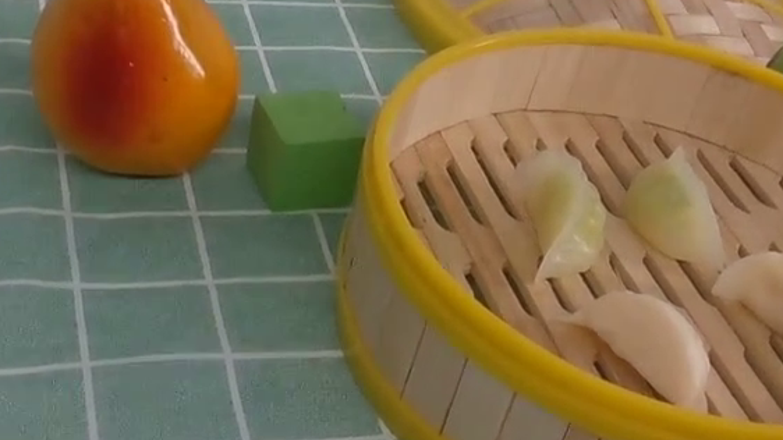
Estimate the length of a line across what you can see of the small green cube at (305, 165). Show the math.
Physical span ≈ 4.7 cm
Edges: (305, 92), (305, 209)
Span in pixels = 209 - 92 = 117 px
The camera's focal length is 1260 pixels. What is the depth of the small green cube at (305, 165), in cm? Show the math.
Distance from the camera = focal length × physical span / span in pixels = 1260 × 4.7 / 117 = 50.6 cm
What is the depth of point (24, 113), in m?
0.524
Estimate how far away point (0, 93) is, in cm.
53.3
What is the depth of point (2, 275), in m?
0.447
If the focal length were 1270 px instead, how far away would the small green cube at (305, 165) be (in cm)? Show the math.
Distance from the camera = focal length × physical span / span in pixels = 1270 × 4.7 / 117 = 51.0 cm
